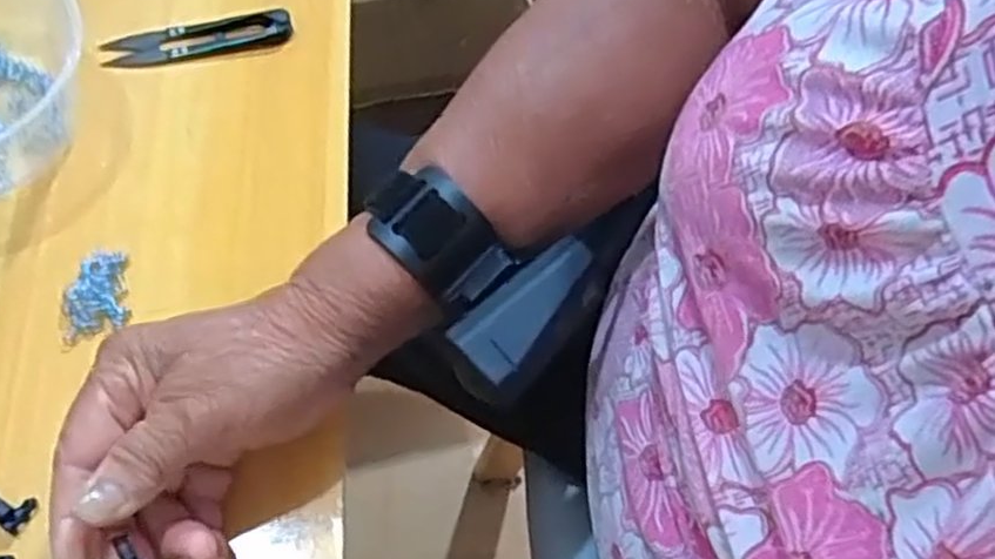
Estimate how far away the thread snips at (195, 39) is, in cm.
47.9
